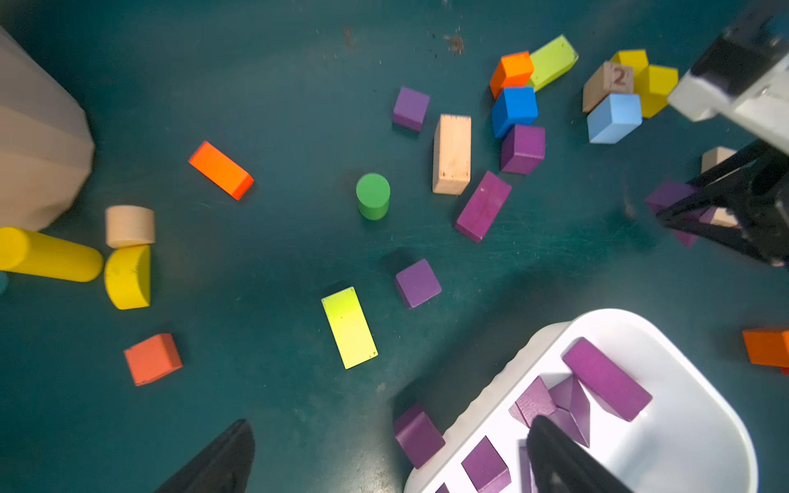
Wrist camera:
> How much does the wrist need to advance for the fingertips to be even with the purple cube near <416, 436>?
about 73 mm
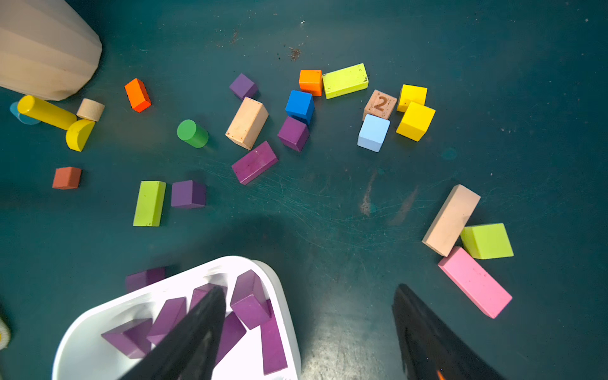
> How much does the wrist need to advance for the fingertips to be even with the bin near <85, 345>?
about 72 mm
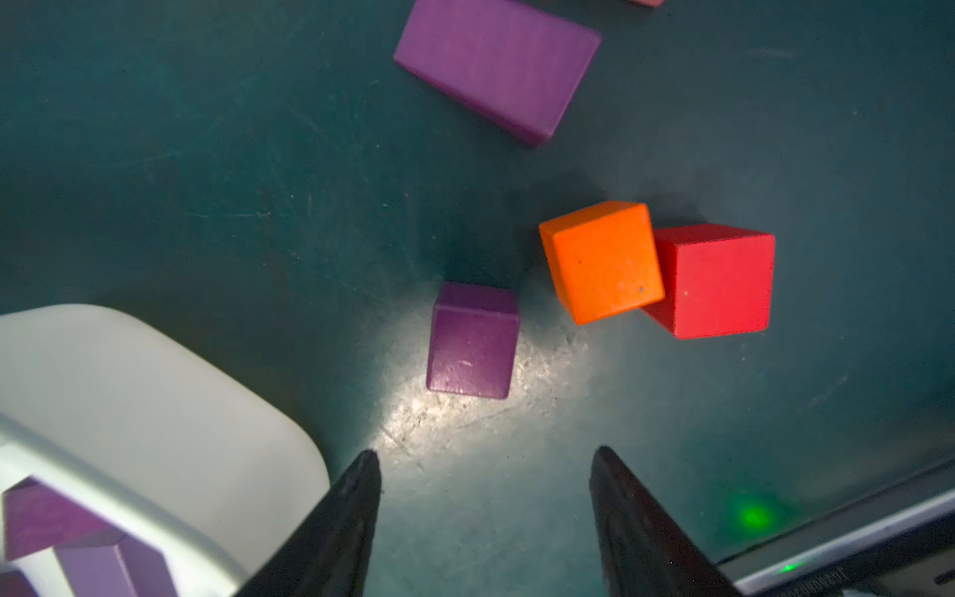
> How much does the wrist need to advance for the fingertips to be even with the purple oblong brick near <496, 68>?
about 58 mm
